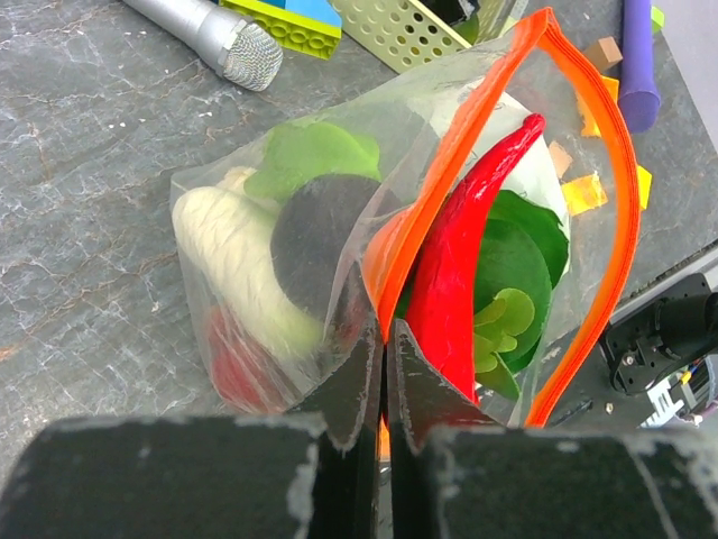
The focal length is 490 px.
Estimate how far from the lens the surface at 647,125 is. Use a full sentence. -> The z-distance from the camera to the surface at 647,125 is 53.9 centimetres.
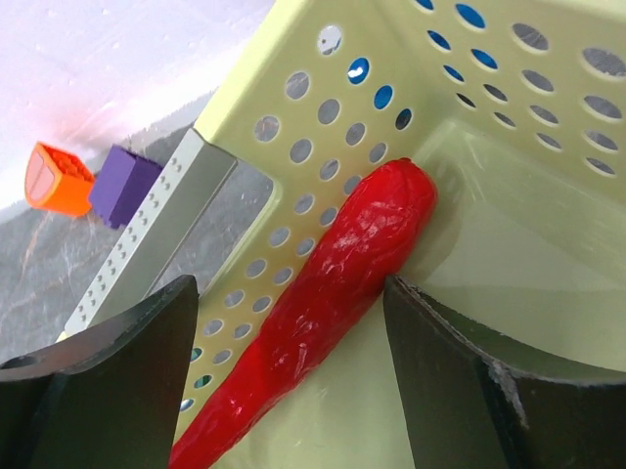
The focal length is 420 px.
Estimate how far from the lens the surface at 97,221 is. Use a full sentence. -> The z-distance from the camera to the surface at 97,221 is 29.8 centimetres.
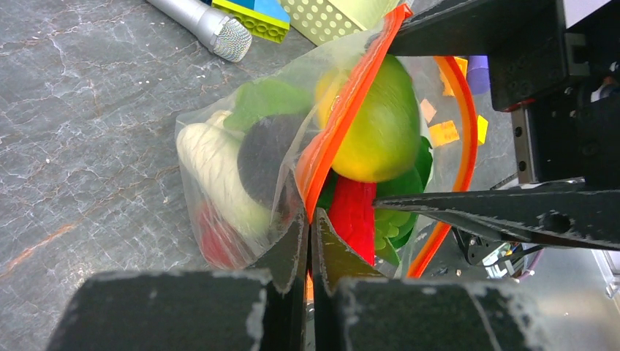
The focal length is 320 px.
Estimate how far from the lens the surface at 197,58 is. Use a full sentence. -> The z-distance from the camera to the surface at 197,58 is 37.3 centimetres.
